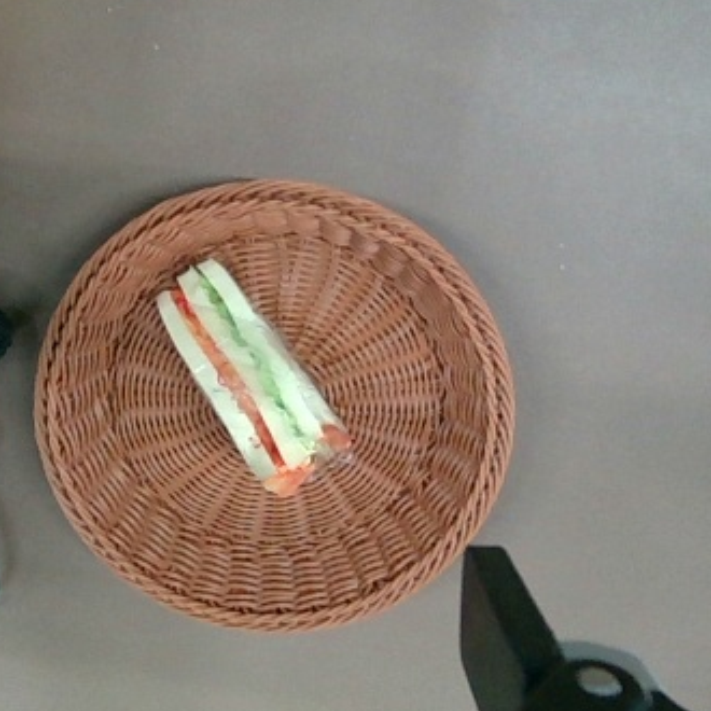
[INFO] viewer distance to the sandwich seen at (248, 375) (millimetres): 467
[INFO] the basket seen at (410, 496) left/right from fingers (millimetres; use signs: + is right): 98
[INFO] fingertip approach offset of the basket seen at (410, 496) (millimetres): 378
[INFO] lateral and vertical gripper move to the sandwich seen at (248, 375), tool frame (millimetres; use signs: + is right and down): (-7, 46)
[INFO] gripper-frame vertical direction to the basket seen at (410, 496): down
